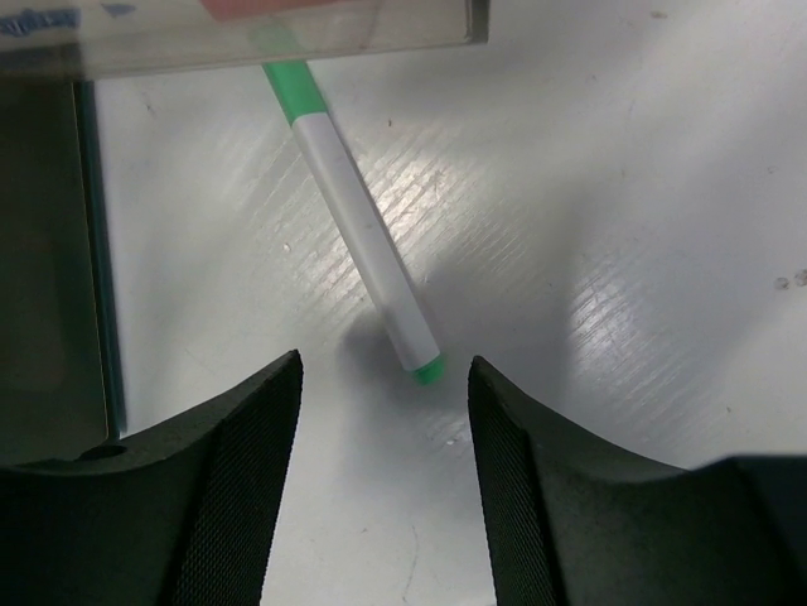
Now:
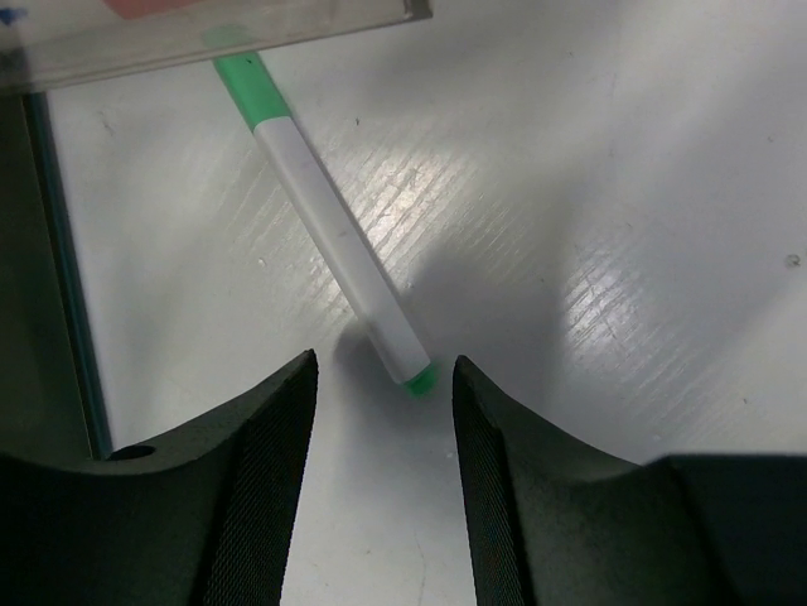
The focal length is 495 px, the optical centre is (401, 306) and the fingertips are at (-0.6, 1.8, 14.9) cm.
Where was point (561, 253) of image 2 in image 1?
[570, 260]
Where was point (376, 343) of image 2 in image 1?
[390, 331]
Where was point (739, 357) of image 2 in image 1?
[726, 369]
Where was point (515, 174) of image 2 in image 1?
[533, 184]
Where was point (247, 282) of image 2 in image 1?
[271, 265]
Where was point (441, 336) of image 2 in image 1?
[452, 329]
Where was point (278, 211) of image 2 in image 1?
[307, 200]
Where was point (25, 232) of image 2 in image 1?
[65, 204]
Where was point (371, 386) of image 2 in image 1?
[380, 373]
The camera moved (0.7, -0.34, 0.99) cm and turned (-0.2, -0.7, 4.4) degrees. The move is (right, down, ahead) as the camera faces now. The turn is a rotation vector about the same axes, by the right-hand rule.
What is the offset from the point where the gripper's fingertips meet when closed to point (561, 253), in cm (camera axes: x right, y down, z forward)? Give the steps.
Match in image 1: (570, 260)
Lens distortion: small
Corrected for the turn = (570, 260) rotated by (0.2, 0.7, -4.4) degrees = (573, 245)
Shift in x = 573 − 561 = 12 px
Pixels from centre = 573 − 401 = 172 px
Depth = (focal length × move right − pixels from centre × move ahead) ÷ shift = (495 × 0.7 − 172 × 0.99) ÷ 12 = (346.5 − 170.28) ÷ 12 = 176.22 ÷ 12 = 14.7 cm
Right of the camera = (x − centre x) × depth ÷ focal length = (561 − 401) × 14.7 ÷ 495 = 4.8 cm
Down from the camera = (y − centre y) × depth ÷ focal length = (253 − 306) × 14.7 ÷ 495 = -1.6 cm
Offset = (right, down, depth) − fingertips = (4.8, -1.6, 14.7) − (-0.6, 1.8, 14.9) = (5.4, -3.4, -0.2) cm
Is that point where the fingertips would close? no
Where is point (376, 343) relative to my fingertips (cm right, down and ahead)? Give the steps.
Match in image 1: (390, 331)
Lens distortion: small
Corrected for the turn = (390, 331) rotated by (0.2, 0.7, -4.4) degrees = (398, 330)
Shift in x = 398 − 376 = 22 px
Pixels from centre = 398 − 401 = -3 px
Depth = (focal length × move right − pixels from centre × move ahead) ÷ shift = (495 × 0.7 − (-3) × 0.99) ÷ 22 = (346.5 − (-2.97)) ÷ 22 = 349.47 ÷ 22 = 15.9 cm
Right of the camera = (x − centre x) × depth ÷ focal length = (376 − 401) × 15.9 ÷ 495 = -0.8 cm
Down from the camera = (y − centre y) × depth ÷ focal length = (343 − 306) × 15.9 ÷ 495 = 1.2 cm
Offset = (right, down, depth) − fingertips = (-0.8, 1.2, 15.9) − (-0.6, 1.8, 14.9) = (-0.2, -0.6, 1.0) cm
Is that point where the fingertips would close? maybe
